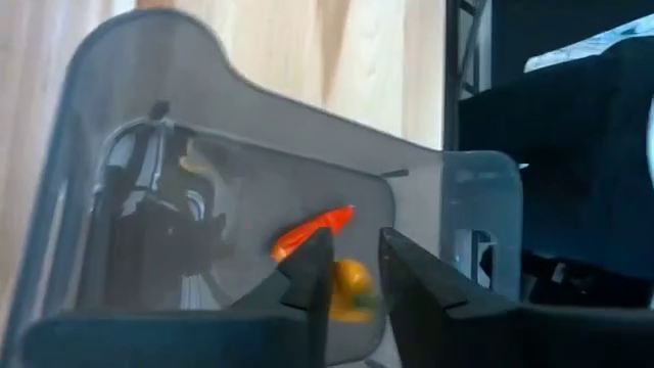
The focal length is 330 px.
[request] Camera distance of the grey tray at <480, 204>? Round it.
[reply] 19 cm
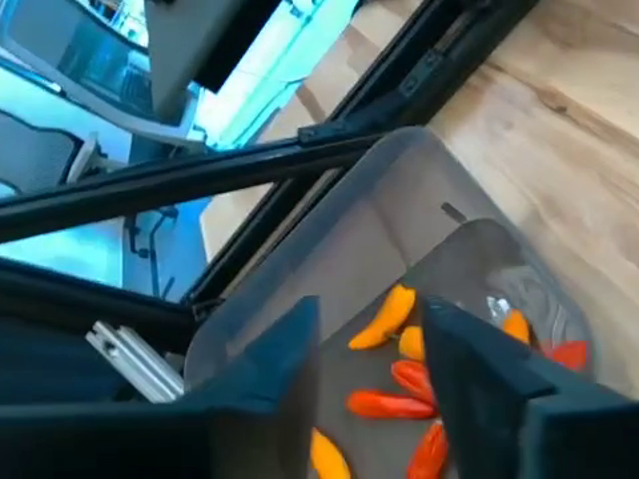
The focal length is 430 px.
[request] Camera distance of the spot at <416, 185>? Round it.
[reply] 29 cm
